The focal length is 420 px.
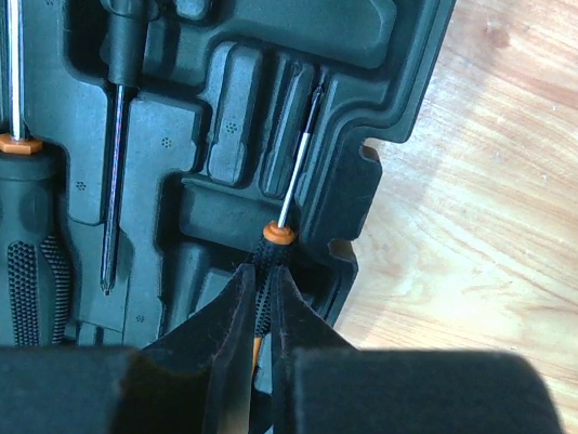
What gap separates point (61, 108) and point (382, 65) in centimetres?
10.2

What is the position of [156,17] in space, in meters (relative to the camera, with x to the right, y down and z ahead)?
(-0.040, -0.060, 0.126)

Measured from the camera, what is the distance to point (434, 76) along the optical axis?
139mm

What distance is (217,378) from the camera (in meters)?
0.06

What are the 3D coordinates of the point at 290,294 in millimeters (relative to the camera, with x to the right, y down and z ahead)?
(0, 21, 114)

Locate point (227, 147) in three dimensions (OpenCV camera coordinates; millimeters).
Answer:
(-20, -22, 135)

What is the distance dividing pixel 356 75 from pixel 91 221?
104mm

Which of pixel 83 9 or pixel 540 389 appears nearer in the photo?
pixel 540 389

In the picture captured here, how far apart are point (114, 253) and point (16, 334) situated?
0.168ft

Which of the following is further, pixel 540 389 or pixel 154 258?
pixel 154 258

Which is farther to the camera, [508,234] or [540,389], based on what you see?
[508,234]

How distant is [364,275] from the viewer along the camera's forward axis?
17.4 centimetres

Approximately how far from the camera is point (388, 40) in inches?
5.00

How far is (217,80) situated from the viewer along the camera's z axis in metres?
0.13

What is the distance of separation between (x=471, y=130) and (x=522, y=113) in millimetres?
17

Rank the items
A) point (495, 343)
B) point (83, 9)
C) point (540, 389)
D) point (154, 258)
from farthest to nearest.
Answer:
1. point (495, 343)
2. point (154, 258)
3. point (83, 9)
4. point (540, 389)

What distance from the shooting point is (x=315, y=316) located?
9.8 centimetres

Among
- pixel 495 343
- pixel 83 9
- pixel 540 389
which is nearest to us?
pixel 540 389

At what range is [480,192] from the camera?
153 mm

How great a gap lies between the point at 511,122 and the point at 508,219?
0.118 ft

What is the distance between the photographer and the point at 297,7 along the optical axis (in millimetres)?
126

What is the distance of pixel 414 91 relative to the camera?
0.389 feet
